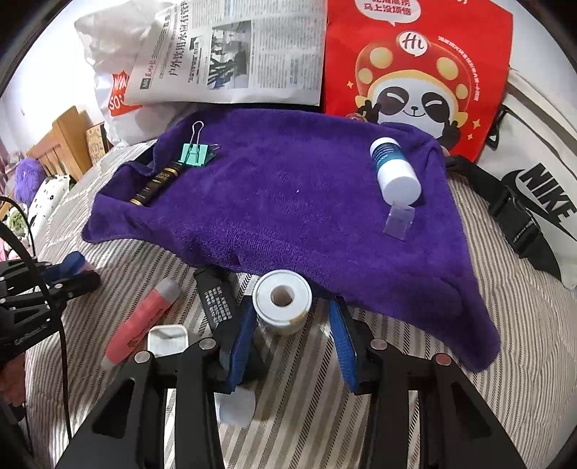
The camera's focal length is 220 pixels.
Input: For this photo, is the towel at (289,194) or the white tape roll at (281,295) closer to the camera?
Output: Of the towel at (289,194) and the white tape roll at (281,295), the lower depth value goes to the white tape roll.
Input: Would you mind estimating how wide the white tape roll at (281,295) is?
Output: The true width of the white tape roll at (281,295) is 2.9cm.
